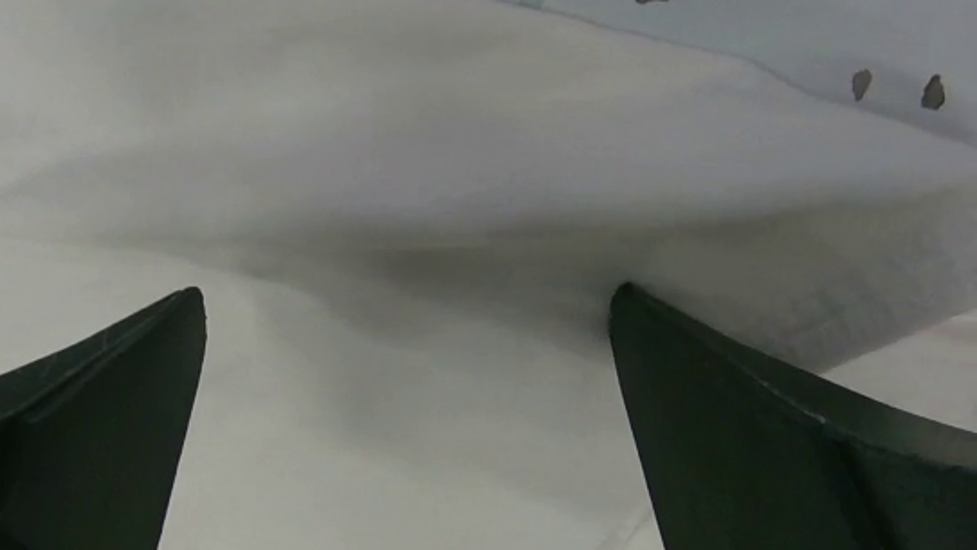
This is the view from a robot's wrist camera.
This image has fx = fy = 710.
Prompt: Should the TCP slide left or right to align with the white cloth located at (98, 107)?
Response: For the white cloth located at (98, 107), it's left.

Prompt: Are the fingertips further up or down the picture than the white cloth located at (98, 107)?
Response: In the picture, the fingertips appear further down.

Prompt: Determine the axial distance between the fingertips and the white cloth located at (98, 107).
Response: About 1.4 inches, forward only.

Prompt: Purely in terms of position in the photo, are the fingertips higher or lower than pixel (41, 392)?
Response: In the photo, the fingertips appear higher than pixel (41, 392).

